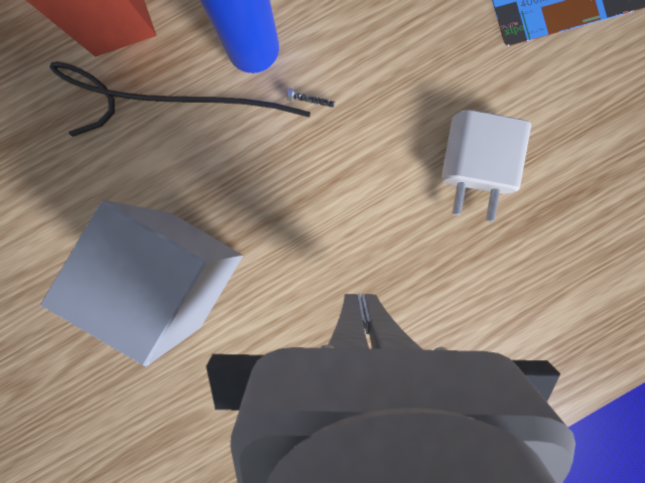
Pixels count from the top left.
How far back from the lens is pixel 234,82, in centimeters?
About 14.9 cm from the camera.
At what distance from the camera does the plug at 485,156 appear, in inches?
About 5.3 in from the camera.
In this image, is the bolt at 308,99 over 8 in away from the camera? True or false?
false
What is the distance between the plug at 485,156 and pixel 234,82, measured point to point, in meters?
Around 0.145 m.
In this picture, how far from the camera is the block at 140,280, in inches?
About 4.0 in.
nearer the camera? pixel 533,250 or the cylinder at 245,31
The cylinder at 245,31, it seems.
